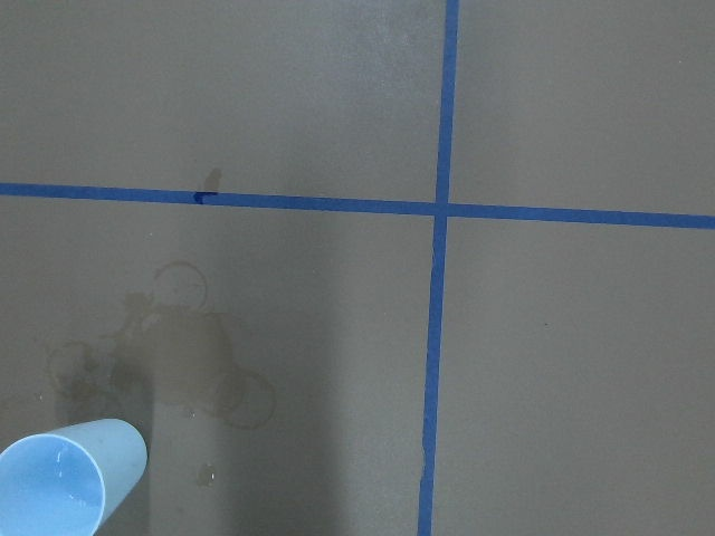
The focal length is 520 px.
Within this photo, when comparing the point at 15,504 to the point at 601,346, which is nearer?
the point at 15,504

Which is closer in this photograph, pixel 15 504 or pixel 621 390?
pixel 15 504

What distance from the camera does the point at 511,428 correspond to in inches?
15.16

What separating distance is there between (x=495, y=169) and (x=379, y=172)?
3.48 inches

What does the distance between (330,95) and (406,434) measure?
0.874 feet

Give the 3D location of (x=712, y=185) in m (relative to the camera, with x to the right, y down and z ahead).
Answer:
(0.266, -0.060, 0.385)

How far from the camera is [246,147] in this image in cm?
40.2

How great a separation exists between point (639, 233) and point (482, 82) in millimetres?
165

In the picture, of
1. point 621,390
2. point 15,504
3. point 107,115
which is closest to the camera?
point 15,504

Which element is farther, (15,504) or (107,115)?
(107,115)

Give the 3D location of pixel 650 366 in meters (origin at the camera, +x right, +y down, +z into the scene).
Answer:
(0.218, 0.075, 0.383)

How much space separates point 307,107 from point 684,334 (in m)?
0.332

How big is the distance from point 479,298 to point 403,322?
6.0 centimetres

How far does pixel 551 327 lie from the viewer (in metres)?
0.387

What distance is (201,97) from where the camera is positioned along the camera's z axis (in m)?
0.405

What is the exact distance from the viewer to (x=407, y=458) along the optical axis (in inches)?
15.25

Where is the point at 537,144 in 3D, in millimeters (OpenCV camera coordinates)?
(137, -92, 392)

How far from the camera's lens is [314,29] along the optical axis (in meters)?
0.403

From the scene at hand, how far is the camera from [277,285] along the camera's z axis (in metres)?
0.396

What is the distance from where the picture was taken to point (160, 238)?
15.82 inches

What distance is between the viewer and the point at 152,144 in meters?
0.405

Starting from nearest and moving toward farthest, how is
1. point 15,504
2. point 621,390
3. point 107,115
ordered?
point 15,504
point 621,390
point 107,115

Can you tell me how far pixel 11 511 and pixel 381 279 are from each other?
0.947ft
